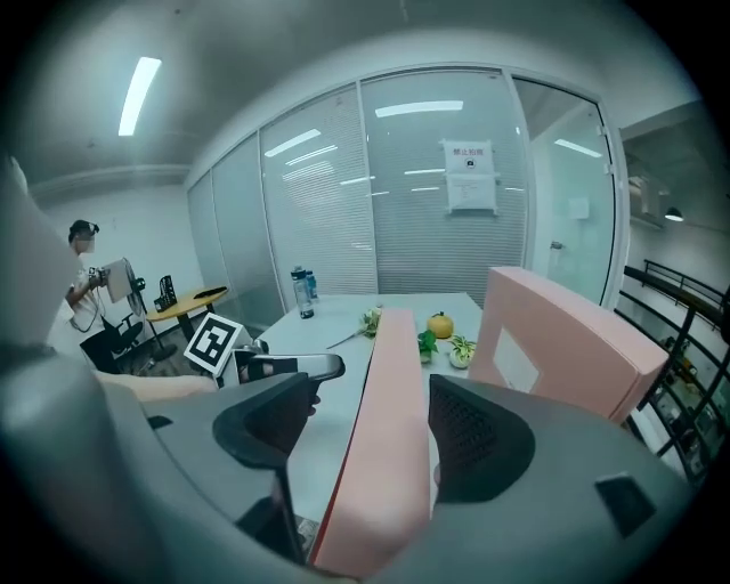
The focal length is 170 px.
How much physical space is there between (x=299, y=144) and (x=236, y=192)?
101.9 cm

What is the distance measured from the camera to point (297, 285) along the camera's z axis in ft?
2.583

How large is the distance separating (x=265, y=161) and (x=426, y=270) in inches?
72.03

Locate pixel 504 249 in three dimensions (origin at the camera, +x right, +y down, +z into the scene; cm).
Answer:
(96.8, -28.0, 96.4)

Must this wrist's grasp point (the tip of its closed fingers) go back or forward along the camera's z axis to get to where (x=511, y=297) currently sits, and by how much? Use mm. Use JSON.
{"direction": "forward", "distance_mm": 66}

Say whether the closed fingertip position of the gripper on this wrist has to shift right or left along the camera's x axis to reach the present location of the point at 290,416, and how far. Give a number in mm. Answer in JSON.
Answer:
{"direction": "left", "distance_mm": 28}

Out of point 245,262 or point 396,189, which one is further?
point 245,262

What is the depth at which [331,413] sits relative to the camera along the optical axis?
35.0cm

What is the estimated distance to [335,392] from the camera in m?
0.409

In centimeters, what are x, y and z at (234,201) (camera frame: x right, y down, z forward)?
(-153.5, -106.2, 163.4)

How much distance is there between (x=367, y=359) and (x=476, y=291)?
40.98 inches

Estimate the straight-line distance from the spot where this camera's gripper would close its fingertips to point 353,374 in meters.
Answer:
0.409

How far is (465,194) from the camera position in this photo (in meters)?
0.927

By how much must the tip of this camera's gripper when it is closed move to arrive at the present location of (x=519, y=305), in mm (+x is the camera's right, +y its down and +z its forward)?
(186, -36, 50)

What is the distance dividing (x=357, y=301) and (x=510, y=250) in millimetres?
1096

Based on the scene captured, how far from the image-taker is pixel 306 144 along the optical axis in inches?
45.30

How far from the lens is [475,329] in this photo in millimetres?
597

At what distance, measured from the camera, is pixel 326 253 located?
1.432 metres

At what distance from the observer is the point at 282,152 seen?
48.88 inches

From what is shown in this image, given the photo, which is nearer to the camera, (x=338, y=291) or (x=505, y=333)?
(x=505, y=333)

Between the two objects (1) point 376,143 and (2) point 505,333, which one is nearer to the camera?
(2) point 505,333

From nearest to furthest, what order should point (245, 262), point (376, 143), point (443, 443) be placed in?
point (443, 443), point (376, 143), point (245, 262)

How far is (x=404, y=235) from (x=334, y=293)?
785 mm

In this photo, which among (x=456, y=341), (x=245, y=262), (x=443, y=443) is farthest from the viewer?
(x=245, y=262)

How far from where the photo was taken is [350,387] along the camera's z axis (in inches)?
16.68

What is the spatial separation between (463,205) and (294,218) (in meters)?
1.359

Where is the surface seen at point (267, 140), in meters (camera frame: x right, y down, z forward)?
(-0.943, -1.475, 1.243)
